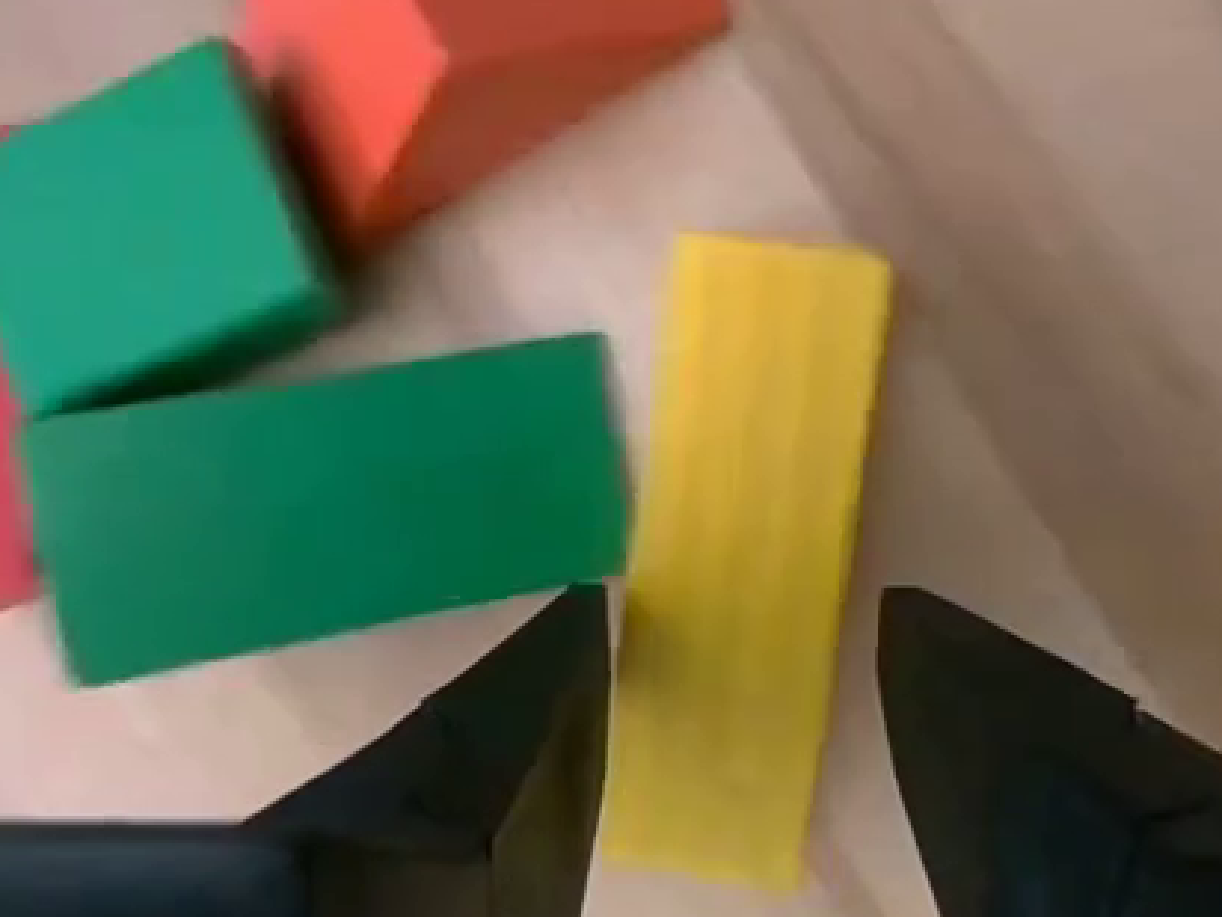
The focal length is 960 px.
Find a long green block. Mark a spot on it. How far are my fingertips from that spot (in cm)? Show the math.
Where the fingertips would meet: pixel (746, 645), depth ≈ 11.0 cm
Long green block: pixel (321, 500), depth ≈ 10.8 cm
Ahead = object depth - fingertip depth = 10.8 - 11.0 = -0.2 cm
Right of the fingertips ≈ -4.8 cm
Down from the fingertips ≈ -1.7 cm
Total distance = √(ahead² + right² + down²) = √((-0.2)² + (-4.8)² + (-1.7)²) = 5.1 cm
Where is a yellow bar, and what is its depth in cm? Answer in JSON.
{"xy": [737, 541], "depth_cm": 11.0}
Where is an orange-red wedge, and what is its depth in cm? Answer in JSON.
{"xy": [470, 54], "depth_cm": 9.3}
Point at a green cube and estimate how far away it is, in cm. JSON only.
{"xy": [131, 218], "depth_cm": 10.2}
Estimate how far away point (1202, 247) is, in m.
0.107
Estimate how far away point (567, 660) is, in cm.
8.4
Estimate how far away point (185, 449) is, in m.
0.105
